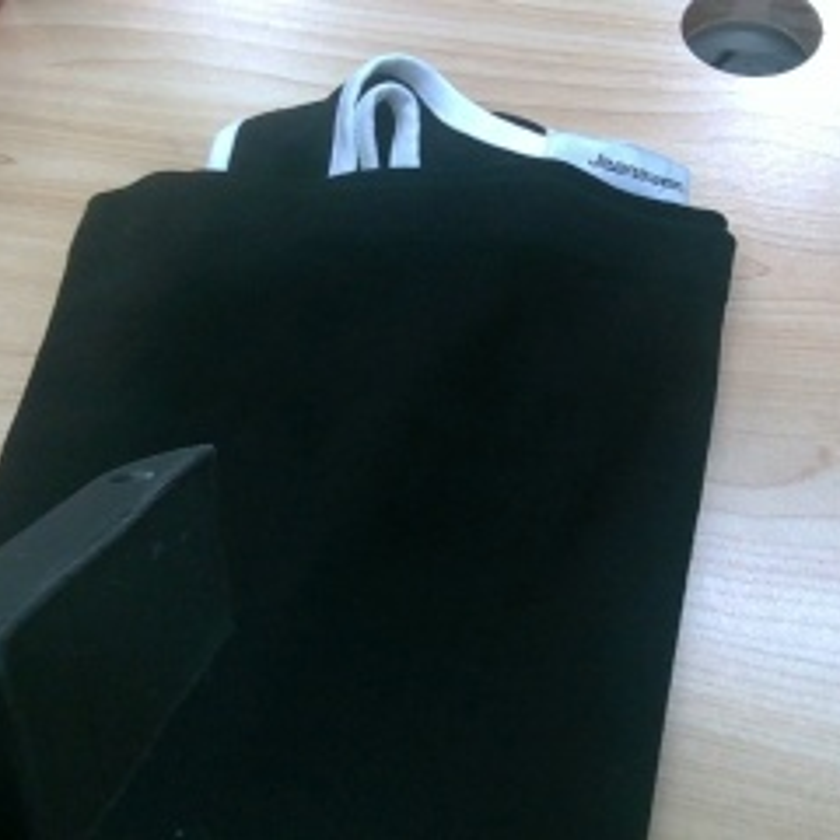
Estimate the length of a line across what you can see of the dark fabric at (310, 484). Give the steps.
Real span ≈ 18.3 cm
Opposite edges: (12, 437), (686, 544)
Span in the image = √((686 − 12)² + (544 − 437)²) = 682 px
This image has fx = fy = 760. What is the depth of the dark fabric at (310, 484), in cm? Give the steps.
Depth = focal length × real span / span in the image = 760 × 18.3 / 682 = 20.4 cm
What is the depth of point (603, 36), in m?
0.271
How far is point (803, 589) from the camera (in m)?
0.188
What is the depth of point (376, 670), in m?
0.171
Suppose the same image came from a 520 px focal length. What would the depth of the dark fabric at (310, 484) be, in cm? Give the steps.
Depth = focal length × real span / span in the image = 520 × 18.3 / 682 = 14.0 cm
